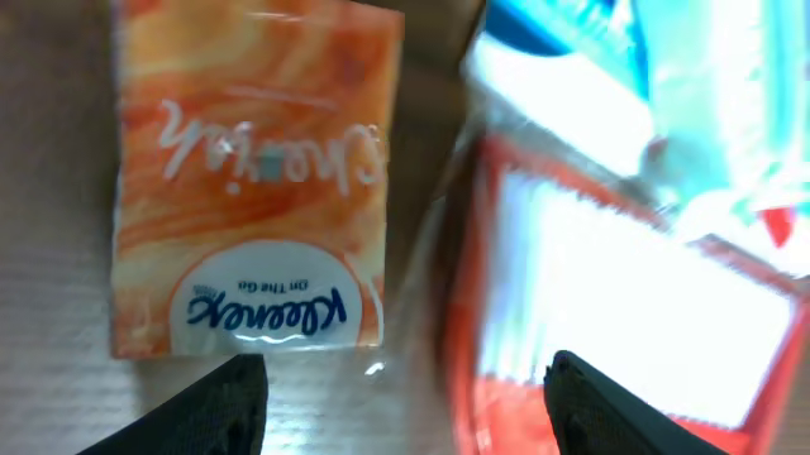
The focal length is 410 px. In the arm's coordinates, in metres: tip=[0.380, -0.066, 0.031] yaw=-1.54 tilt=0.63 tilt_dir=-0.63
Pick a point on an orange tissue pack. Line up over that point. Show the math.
Orange tissue pack: pixel (247, 190)
Where the gripper would land: (364, 342)
Offset right in the image ≈ -0.035 m
Offset up in the image ≈ 0.040 m
Image right, in the arm's axes = (cos(yaw), sin(yaw)) = (cos(-1.54), sin(-1.54)) = (0.031, -1.000)
Image up, in the arm's axes = (-sin(yaw), cos(yaw)) = (1.000, 0.031)
Move = offset right · image right + offset up · image up = -0.035 · (0.031, -1.000) + 0.040 · (1.000, 0.031) = (0.039, 0.036) m
Goal = tip + move = (0.380, -0.066) + (0.039, 0.036) = (0.419, -0.030) m
Distance to move = √(0.039² + 0.036²) = 0.053 m
Lined up already (within 0.02 m)? 0.053 ≥ 0.02, so no
